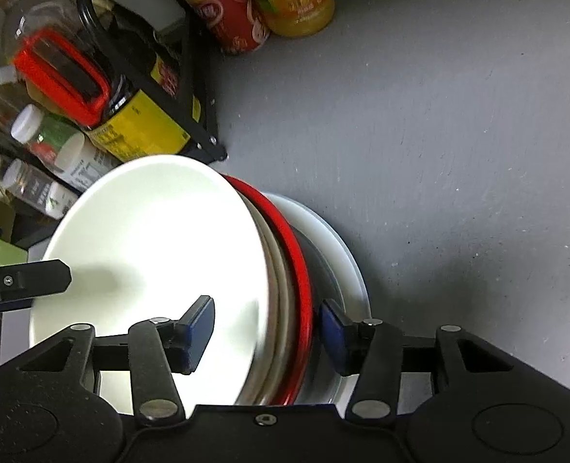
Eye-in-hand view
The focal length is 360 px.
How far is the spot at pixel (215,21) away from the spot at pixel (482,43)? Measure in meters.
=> I'd say 0.271 meters.
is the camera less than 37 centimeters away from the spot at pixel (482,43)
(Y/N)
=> Y
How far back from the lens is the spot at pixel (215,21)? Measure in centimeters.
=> Somewhere near 32.7 centimeters.
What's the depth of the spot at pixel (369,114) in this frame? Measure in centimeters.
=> Around 28.3 centimeters.
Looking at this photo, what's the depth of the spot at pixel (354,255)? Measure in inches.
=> About 9.7 inches from the camera.
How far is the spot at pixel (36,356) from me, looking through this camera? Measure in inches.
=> 2.6 inches.
